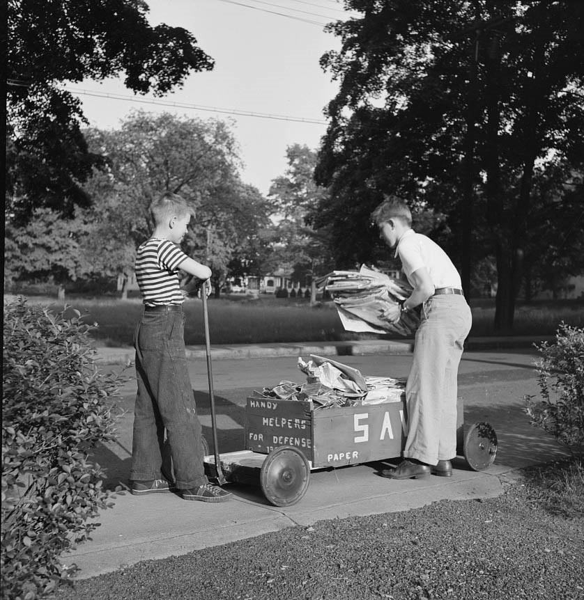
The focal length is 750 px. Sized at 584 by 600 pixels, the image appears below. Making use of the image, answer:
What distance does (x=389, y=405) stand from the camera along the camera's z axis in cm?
555

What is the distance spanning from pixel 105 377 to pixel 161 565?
106 centimetres

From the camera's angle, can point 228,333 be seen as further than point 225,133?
No

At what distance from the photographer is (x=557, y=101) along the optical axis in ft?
78.0

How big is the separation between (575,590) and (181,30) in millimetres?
15733

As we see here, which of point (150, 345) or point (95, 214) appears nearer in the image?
point (150, 345)

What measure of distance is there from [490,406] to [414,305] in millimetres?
4954

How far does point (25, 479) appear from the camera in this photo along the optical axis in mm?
2977

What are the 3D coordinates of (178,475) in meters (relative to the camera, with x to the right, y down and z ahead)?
(-0.76, 1.17, 5.02)

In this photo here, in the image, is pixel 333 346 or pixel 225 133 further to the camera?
pixel 225 133

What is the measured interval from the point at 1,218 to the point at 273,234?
184 ft

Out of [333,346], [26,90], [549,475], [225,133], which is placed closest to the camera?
[549,475]

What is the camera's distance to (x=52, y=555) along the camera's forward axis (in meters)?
2.95

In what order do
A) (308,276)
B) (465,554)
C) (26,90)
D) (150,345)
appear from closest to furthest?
1. (465,554)
2. (150,345)
3. (26,90)
4. (308,276)

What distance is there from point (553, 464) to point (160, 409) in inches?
140

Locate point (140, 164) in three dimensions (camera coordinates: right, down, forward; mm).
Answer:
(-10149, -9076, 50156)

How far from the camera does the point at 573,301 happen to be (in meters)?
59.4

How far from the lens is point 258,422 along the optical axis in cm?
557

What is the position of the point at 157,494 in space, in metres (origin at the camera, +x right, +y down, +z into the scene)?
(-0.93, 1.35, 5.20)

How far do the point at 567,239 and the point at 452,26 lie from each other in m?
8.64

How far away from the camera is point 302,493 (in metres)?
5.02

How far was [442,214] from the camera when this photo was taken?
967 inches

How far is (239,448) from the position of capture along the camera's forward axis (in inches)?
274
